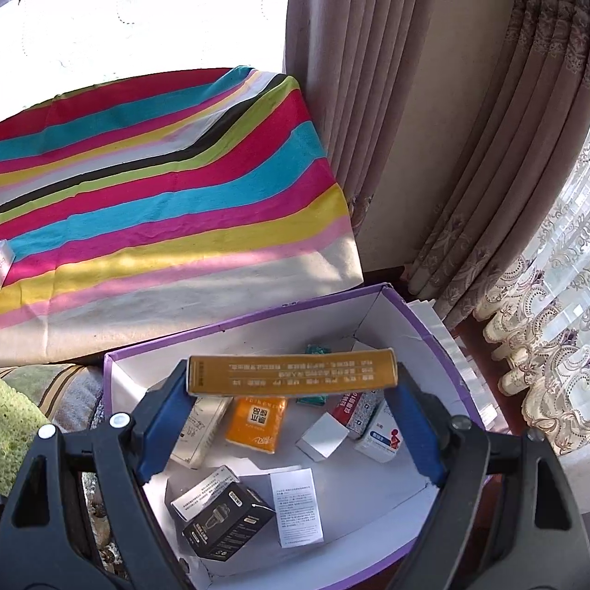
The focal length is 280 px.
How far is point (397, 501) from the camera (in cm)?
24.1
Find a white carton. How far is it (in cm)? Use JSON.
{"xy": [202, 431], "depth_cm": 23.1}
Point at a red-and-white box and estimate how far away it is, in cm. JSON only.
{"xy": [355, 410], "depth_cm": 28.5}
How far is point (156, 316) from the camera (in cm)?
24.0
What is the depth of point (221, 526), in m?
0.17
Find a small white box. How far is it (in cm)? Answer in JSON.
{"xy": [323, 441], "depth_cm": 24.7}
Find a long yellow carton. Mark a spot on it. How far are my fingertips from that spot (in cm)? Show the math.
Where the fingertips would meet: at (294, 365), depth ≈ 12.9 cm
Long yellow carton: at (292, 377), depth ≈ 9.8 cm
Ahead = object depth - fingertip depth = 9.8 - 12.9 = -3.1 cm
Right of the fingertips ≈ -0.1 cm
Down from the fingertips ≈ -0.4 cm
Straight-line distance = sqrt(ahead^2 + right^2 + down^2) = sqrt((-3.1)^2 + (-0.1)^2 + (-0.4)^2) = 3.1 cm
